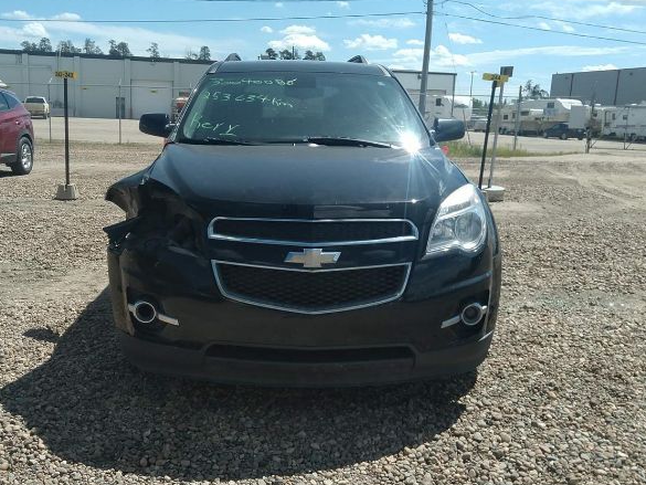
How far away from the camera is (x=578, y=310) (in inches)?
209

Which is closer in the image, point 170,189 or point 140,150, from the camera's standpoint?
point 170,189

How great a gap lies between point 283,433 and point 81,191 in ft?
28.4

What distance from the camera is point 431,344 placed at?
3170 mm

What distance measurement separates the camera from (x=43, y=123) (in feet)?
136

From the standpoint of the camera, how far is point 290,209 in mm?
3116

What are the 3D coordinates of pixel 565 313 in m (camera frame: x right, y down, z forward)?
(1.84, 0.54, 5.24)

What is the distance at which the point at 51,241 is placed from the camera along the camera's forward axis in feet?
23.5

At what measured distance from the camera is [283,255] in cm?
304

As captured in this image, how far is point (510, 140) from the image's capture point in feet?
140

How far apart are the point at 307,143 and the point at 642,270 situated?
164 inches

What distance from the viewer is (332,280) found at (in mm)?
3051

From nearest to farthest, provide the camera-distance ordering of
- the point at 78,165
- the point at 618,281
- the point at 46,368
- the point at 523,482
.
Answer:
the point at 523,482, the point at 46,368, the point at 618,281, the point at 78,165

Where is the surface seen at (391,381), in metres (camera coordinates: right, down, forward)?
(0.32, 0.65, 3.17)

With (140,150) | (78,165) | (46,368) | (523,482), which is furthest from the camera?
(140,150)

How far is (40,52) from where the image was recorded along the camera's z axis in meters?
60.2

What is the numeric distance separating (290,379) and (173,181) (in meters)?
1.16

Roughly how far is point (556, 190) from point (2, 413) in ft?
39.3

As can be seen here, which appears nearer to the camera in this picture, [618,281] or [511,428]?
[511,428]

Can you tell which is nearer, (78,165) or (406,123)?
(406,123)

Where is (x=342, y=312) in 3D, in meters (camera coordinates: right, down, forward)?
(0.09, 0.31, 3.04)

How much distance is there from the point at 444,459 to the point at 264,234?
1.29 m

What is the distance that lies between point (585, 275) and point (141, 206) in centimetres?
453
